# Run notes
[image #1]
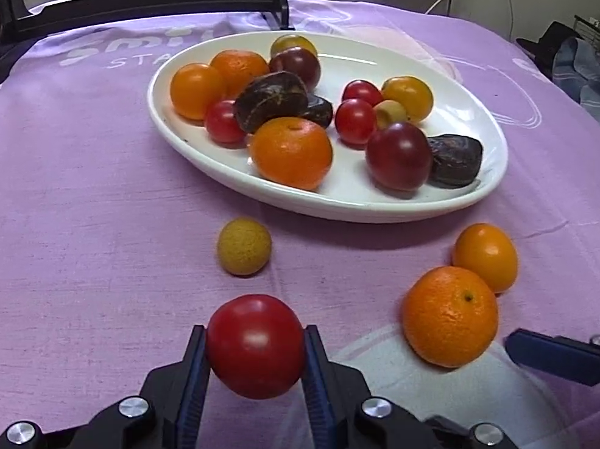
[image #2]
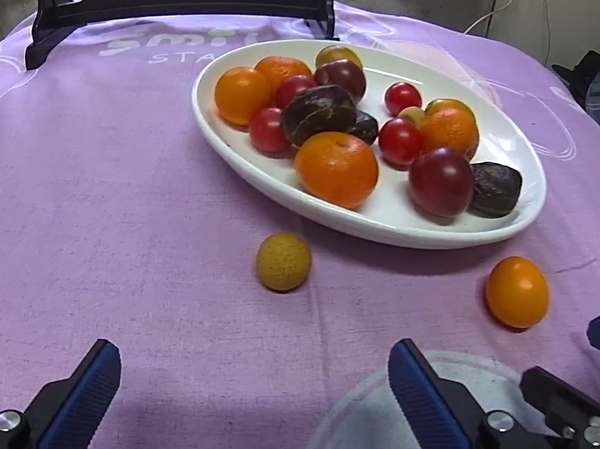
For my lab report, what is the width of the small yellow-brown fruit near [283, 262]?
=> 2.5 centimetres
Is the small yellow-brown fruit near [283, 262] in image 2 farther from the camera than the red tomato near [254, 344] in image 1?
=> yes
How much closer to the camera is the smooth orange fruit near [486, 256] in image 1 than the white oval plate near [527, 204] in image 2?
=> 2.4 centimetres
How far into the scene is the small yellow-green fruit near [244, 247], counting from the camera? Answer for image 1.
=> 16.5 centimetres
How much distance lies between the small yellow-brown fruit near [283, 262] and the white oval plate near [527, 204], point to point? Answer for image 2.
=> 15.8 centimetres
